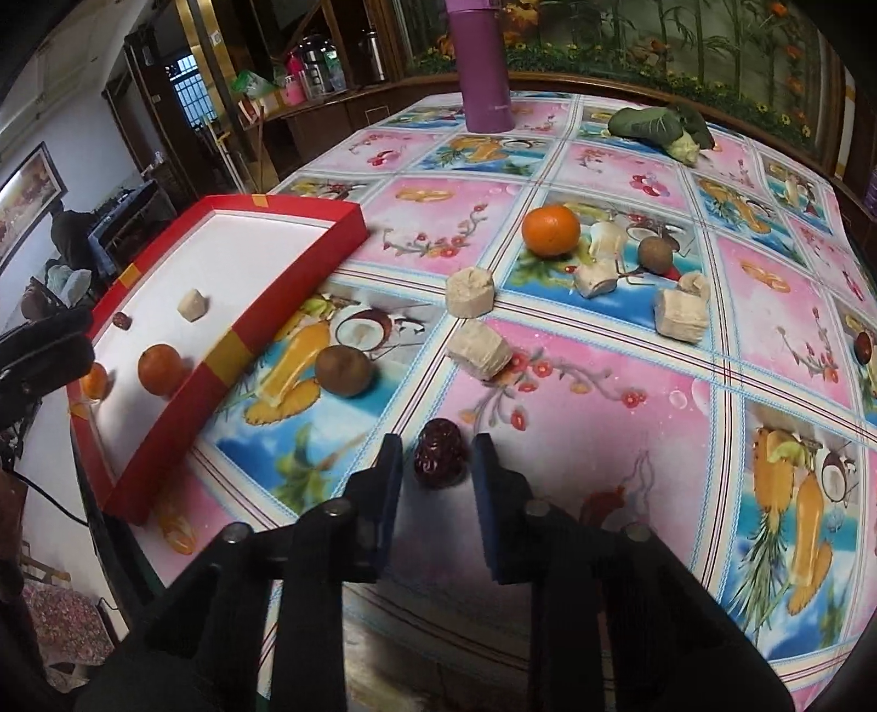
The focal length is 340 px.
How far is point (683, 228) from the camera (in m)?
0.192
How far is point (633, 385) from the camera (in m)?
0.134
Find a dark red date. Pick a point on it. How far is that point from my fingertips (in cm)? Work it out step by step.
Where the fingertips would meet: pixel (437, 454), depth ≈ 12.9 cm
Dark red date: pixel (440, 452), depth ≈ 11.8 cm
Forward = object depth - fingertip depth = 11.8 - 12.9 = -1.1 cm
Right of the fingertips ≈ 0.1 cm
Down from the fingertips ≈ -0.4 cm
Total distance = √(forward² + right² + down²) = √((-1.1)² + 0.1² + (-0.4)²) = 1.2 cm
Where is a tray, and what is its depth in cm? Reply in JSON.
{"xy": [231, 351], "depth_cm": 16.4}
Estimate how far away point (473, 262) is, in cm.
20.0
